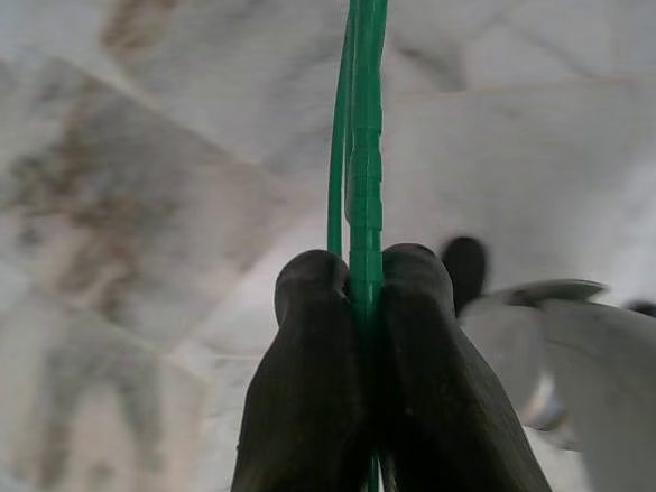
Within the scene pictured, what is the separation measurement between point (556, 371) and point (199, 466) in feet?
2.03

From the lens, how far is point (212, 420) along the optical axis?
0.69m

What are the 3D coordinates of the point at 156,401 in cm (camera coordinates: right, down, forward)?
(-26.6, 24.3, 69.2)

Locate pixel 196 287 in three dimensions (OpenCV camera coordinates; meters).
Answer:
(-0.195, 0.063, 0.670)

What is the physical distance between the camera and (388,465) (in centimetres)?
6.4

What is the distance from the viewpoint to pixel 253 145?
0.64 metres

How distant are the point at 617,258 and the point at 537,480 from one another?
67.2 centimetres

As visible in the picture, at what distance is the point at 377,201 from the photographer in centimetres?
8.0

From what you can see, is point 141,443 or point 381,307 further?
point 141,443

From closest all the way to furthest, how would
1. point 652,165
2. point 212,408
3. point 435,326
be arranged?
point 435,326
point 652,165
point 212,408

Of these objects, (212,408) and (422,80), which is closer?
(422,80)

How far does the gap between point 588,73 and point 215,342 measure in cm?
63.8

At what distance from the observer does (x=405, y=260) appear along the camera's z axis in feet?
0.28

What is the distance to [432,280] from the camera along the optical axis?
0.261 feet

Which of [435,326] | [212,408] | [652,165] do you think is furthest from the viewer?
[212,408]

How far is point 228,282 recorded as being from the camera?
0.67 m

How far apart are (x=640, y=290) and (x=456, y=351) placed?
0.70 metres

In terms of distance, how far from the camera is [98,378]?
2.308 feet

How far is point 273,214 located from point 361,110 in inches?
22.63

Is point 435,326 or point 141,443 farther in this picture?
point 141,443

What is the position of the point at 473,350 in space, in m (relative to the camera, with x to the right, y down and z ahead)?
(0.022, 0.016, 0.067)

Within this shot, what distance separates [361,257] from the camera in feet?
0.26

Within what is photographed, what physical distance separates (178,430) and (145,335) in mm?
158
